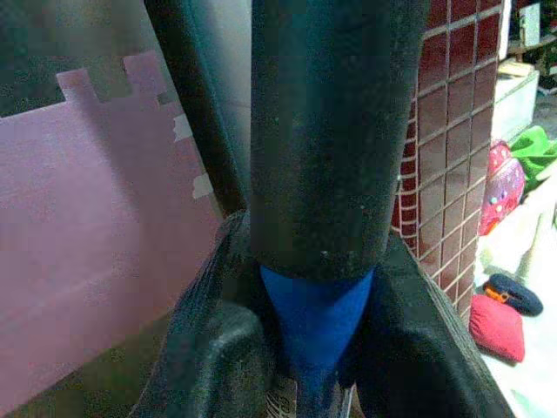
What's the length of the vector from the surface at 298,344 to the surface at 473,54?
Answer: 41.1cm
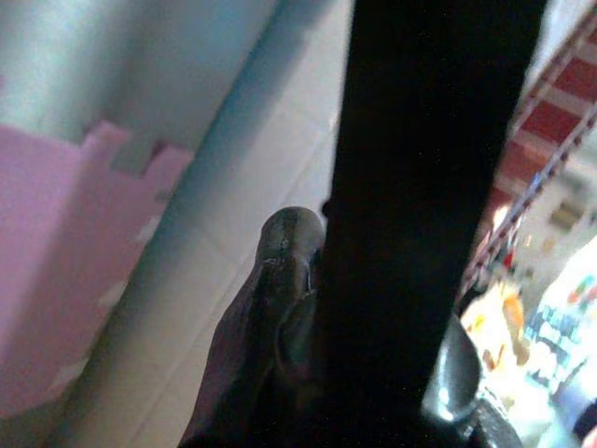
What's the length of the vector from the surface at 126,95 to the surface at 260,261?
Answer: 33.8cm
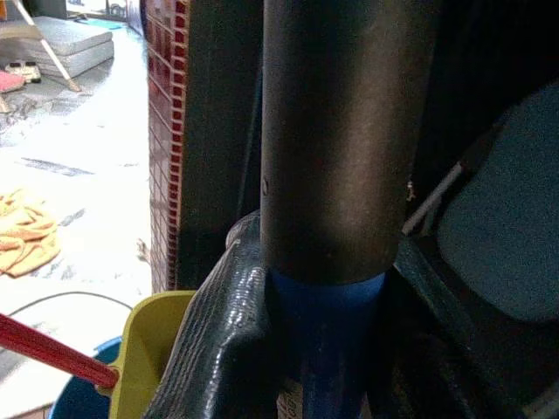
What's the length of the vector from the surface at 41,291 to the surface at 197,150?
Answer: 75.3cm
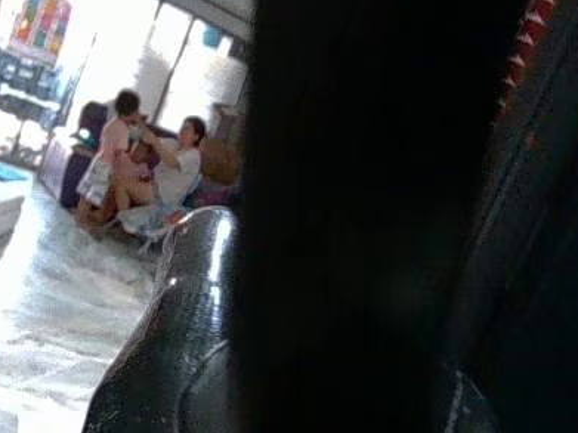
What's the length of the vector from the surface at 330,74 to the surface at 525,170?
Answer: 66.8cm
